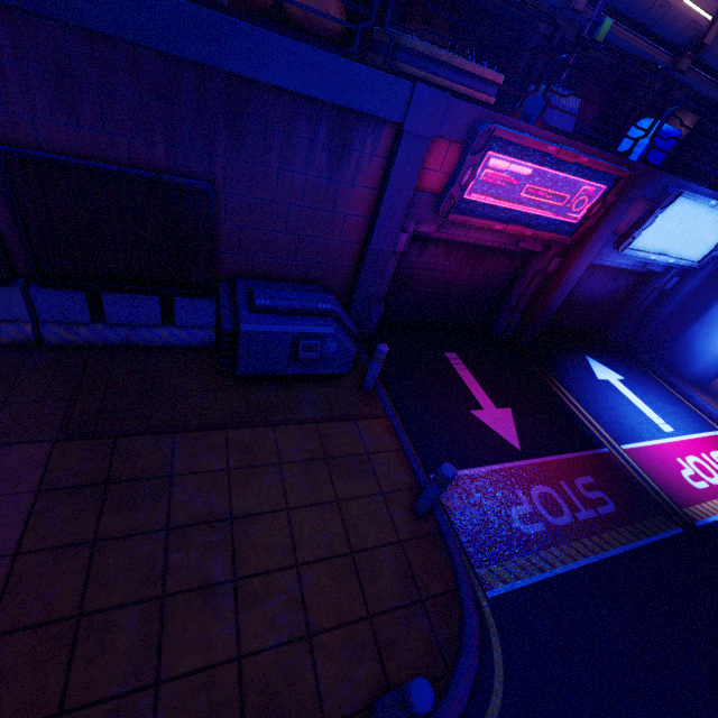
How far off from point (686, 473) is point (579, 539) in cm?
420

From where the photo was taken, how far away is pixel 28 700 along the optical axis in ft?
9.70

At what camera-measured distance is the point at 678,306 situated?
446 inches

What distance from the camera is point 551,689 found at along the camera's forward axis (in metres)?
4.17

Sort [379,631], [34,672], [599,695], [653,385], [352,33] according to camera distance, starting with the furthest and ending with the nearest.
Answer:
1. [653,385]
2. [352,33]
3. [599,695]
4. [379,631]
5. [34,672]

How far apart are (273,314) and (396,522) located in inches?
143

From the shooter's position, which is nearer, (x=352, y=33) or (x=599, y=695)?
(x=599, y=695)

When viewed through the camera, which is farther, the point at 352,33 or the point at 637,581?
the point at 352,33

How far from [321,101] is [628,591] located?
8.54 metres

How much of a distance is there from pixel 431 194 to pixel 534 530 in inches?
236

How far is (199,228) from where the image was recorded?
5812 millimetres

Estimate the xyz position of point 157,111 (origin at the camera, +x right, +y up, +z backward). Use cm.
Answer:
(-264, 324, -470)

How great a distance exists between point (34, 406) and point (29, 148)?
3347 millimetres

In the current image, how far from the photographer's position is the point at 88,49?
13.6ft

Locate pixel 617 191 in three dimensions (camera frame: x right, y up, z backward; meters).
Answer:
(5.15, 3.34, -7.14)

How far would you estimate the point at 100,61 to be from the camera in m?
4.25

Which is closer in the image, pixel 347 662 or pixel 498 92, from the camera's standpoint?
pixel 347 662

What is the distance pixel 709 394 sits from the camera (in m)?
10.9

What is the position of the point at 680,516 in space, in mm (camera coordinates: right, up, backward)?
(6169, -3025, -6891)

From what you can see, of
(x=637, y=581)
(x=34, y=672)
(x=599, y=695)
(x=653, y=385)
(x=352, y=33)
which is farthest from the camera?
(x=653, y=385)

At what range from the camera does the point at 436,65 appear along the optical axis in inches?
218

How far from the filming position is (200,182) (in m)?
5.00

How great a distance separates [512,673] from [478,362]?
6209mm
